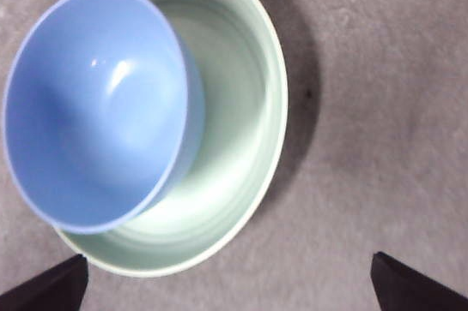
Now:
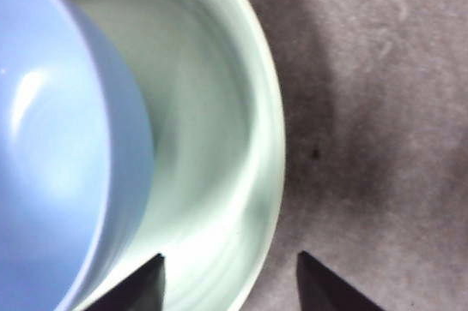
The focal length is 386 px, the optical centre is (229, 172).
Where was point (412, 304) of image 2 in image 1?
[380, 179]
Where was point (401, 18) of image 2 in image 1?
[352, 1]
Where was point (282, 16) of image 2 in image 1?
[279, 10]
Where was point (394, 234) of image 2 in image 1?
[363, 135]
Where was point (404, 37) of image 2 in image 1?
[355, 11]
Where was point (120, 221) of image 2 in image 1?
[189, 132]
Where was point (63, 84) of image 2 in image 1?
[137, 73]
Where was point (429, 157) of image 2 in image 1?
[379, 82]
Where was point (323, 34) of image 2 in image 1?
[306, 18]
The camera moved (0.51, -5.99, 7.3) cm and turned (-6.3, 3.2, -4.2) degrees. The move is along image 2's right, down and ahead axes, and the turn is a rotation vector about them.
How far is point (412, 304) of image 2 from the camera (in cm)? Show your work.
In image 1: (380, 179)
Lens distortion: small
Corrected for the turn = (380, 179) rotated by (6.3, -3.2, 4.2) degrees = (357, 147)
Shift in y = 147 - 304 = -157 px
Pixels from centre = 147 - 172 = -25 px
Depth = (focal length · move down - pixels from centre · move ahead) / shift = (386 · (-5.99) - (-25) · 7.3) / (-157) = (-2312.14 - (-182.5)) / (-157) = -2129.64 / (-157) = 13.6 cm
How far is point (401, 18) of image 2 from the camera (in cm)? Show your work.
In image 1: (352, 1)
Lens distortion: small
Corrected for the turn = (352, 1) rotated by (6.3, -3.2, 4.2) degrees = (349, -40)
Shift in y = -40 - 18 = -58 px
Pixels from centre = -40 - 172 = -212 px
Depth = (focal length · move down - pixels from centre · move ahead) / shift = (386 · (-5.99) - (-212) · 7.3) / (-58) = (-2312.14 - (-1547.6)) / (-58) = -764.54 / (-58) = 13.2 cm
